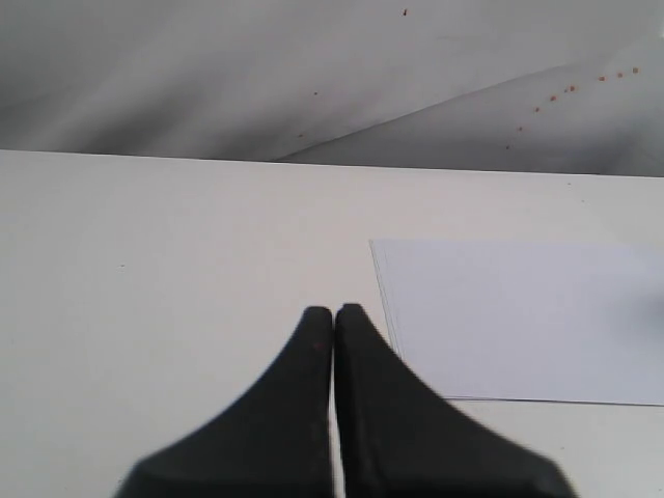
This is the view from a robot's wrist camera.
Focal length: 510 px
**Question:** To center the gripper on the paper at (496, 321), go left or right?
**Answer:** right

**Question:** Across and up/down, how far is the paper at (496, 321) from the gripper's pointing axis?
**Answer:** 0.141 metres right, 0.159 metres down

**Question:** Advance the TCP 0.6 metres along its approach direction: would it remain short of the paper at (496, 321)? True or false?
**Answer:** false

